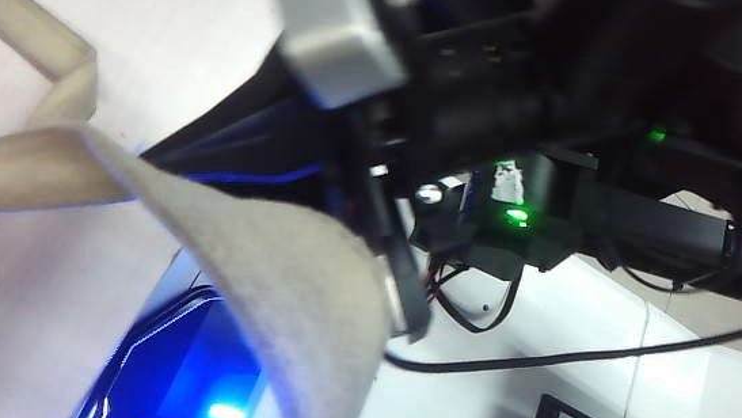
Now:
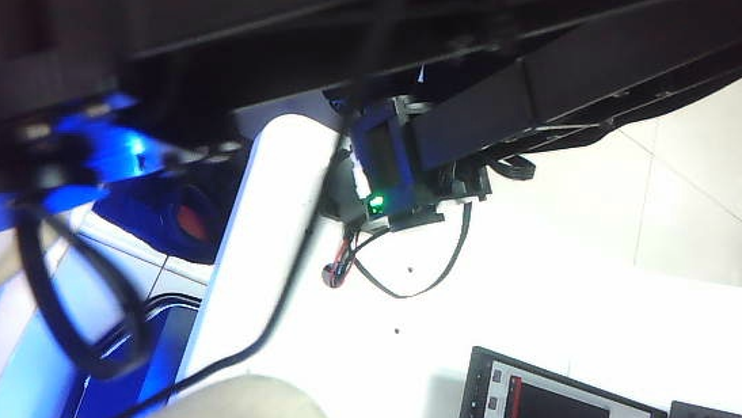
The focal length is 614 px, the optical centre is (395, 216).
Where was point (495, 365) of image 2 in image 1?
[561, 416]
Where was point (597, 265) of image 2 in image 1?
[659, 326]
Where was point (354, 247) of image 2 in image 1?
[438, 279]
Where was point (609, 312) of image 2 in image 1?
[665, 375]
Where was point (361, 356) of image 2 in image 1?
[431, 385]
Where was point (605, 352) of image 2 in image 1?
[657, 414]
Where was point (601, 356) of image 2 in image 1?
[652, 417]
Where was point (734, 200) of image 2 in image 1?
out of view
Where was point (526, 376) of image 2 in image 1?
out of view
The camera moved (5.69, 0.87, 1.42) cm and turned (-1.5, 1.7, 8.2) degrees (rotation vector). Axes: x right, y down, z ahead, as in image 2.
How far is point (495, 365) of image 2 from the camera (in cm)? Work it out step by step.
Same point in image 1: (561, 416)
Lens distortion: small
Corrected for the turn = (561, 416) rotated by (1.5, -1.7, -8.2) degrees = (566, 373)
Shift in x = 566 − 495 = 71 px
Pixels from centre = 566 − 395 = 171 px
Depth = (focal length × move right − pixels from centre × move ahead) / shift = (614 × 5.69 − 171 × 1.42) / 71 = (3493.66 − 242.82) / 71 = 3250.84 / 71 = 45.8 cm
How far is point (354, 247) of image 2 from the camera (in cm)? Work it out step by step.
Same point in image 1: (438, 279)
Lens distortion: small
Corrected for the turn = (438, 279) rotated by (1.5, -1.7, -8.2) degrees = (427, 257)
Shift in x = 427 − 354 = 73 px
Pixels from centre = 427 − 395 = 32 px
Depth = (focal length × move right − pixels from centre × move ahead) / shift = (614 × 5.69 − 32 × 1.42) / 73 = (3493.66 − 45.44) / 73 = 3448.22 / 73 = 47.2 cm
